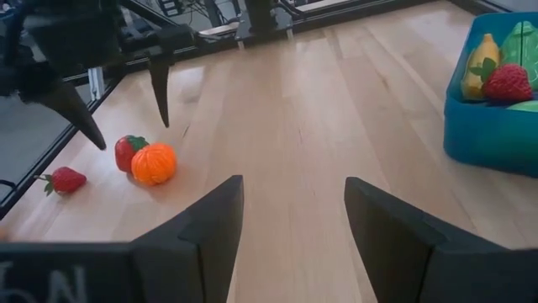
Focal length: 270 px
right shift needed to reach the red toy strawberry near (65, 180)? no
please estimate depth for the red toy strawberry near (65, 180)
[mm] about 348 mm
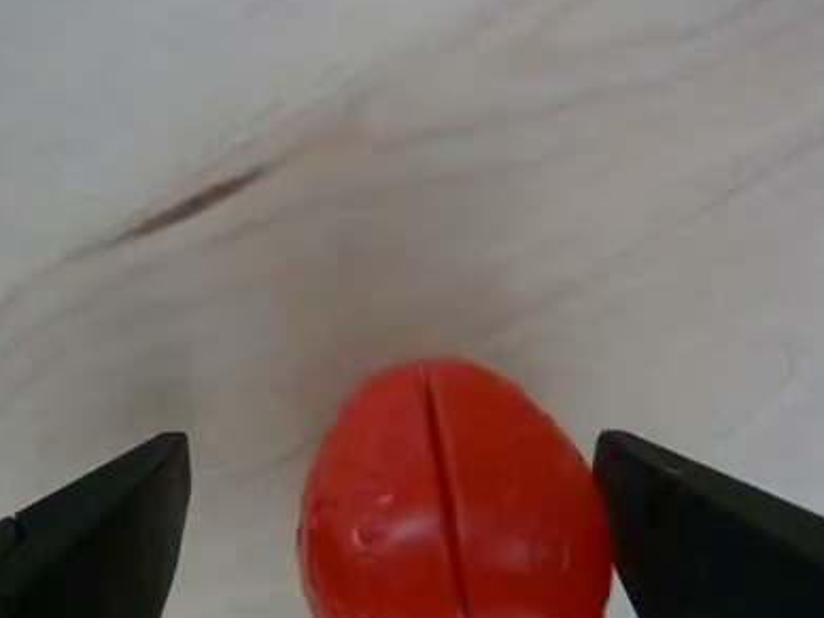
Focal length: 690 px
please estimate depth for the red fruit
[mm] about 77 mm
